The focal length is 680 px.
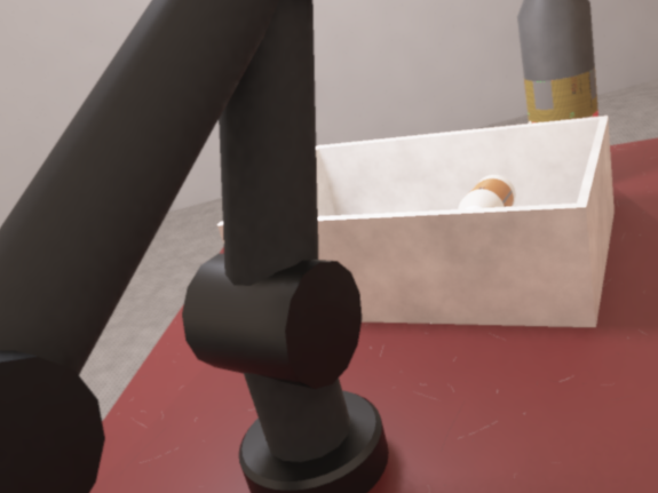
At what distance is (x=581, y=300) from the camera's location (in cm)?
61.1

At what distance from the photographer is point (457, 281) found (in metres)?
0.66

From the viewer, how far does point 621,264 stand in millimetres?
707

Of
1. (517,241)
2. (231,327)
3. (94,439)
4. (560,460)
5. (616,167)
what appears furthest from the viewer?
(616,167)

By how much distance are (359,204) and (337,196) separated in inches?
1.39

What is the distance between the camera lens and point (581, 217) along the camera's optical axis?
577 mm

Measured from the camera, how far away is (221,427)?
613 millimetres

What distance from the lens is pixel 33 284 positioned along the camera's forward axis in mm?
304

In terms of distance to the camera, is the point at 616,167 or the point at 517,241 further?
the point at 616,167

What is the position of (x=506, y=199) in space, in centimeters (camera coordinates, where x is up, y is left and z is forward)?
(5.1, -19.3, 73.8)

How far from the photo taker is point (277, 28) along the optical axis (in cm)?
43.0

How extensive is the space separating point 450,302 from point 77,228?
1.404ft

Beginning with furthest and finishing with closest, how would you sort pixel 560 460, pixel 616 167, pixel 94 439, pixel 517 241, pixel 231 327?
pixel 616 167 → pixel 517 241 → pixel 560 460 → pixel 231 327 → pixel 94 439

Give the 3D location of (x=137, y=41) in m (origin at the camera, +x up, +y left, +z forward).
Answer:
(0.110, 0.102, 0.368)

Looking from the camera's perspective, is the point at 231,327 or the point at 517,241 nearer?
the point at 231,327

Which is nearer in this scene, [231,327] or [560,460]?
[231,327]

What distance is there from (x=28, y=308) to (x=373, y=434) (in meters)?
0.28

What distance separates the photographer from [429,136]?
2.856 ft

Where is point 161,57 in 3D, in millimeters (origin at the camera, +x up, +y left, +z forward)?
(99, 88, 361)

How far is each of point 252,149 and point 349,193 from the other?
52.6 cm

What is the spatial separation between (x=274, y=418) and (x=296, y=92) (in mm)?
225

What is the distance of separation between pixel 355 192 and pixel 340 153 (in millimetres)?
59

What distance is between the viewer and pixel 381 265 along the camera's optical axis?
683mm
